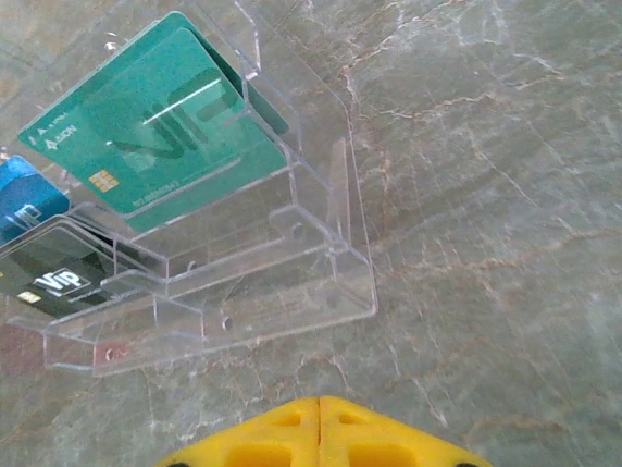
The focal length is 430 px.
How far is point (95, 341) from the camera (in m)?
0.27
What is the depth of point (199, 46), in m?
0.13
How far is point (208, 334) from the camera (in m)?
0.22
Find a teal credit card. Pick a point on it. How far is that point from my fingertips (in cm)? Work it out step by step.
Where the fingertips would meet: pixel (323, 417), depth ≈ 9.3 cm
Teal credit card: pixel (157, 133), depth ≈ 15.3 cm
Ahead = object depth - fingertip depth = 15.3 - 9.3 = 6.0 cm
Right of the fingertips ≈ -6.0 cm
Down from the fingertips ≈ -8.0 cm
Distance = sqrt(ahead^2 + right^2 + down^2) = sqrt(6.0^2 + (-6.0)^2 + (-8.0)^2) = 11.7 cm
